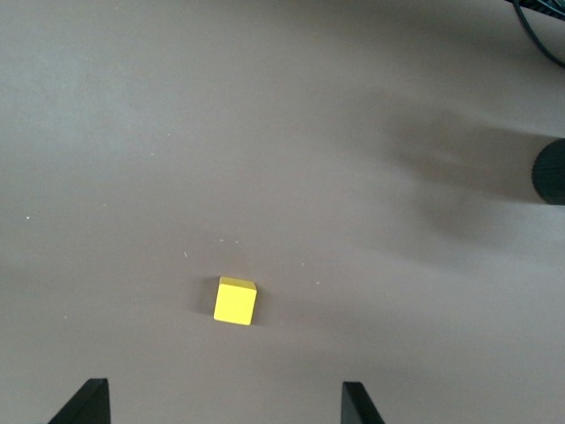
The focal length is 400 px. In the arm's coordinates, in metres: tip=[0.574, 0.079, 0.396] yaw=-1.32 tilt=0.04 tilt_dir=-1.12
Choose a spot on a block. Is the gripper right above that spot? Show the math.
Block: at (236, 300)
Spot straight below the gripper: (233, 259)
Gap right in the picture ≈ 0.004 m
Gap up in the picture ≈ -0.050 m
Picture right, in the arm's axes = (cos(yaw), sin(yaw)) = (cos(-1.32), sin(-1.32)) = (0.248, -0.969)
Picture up, in the arm's axes = (-sin(yaw), cos(yaw)) = (0.969, 0.248)
Move = gap right · picture right + gap up · picture up = 0.004 · (0.248, -0.969) + (-0.050) · (0.969, 0.248) = (-0.047, -0.016) m
Target = tip + move = (0.574, 0.079) + (-0.047, -0.016) = (0.527, 0.063) m
Distance to move = √((-0.047)² + (-0.016)²) = 0.050 m
Lined up (within 0.02 m)? 0.050 ≥ 0.02, so no
